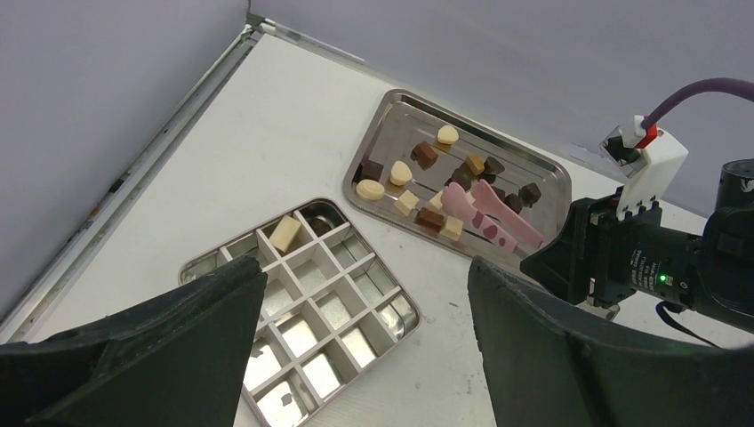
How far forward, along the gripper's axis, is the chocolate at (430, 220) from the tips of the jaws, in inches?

9.7 inches.

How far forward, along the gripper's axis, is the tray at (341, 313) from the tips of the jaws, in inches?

3.9 inches.

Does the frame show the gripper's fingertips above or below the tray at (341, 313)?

Above.

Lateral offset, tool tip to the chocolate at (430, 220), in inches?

3.1 inches to the right.

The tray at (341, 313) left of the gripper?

Yes.

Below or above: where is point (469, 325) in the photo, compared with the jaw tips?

Below.

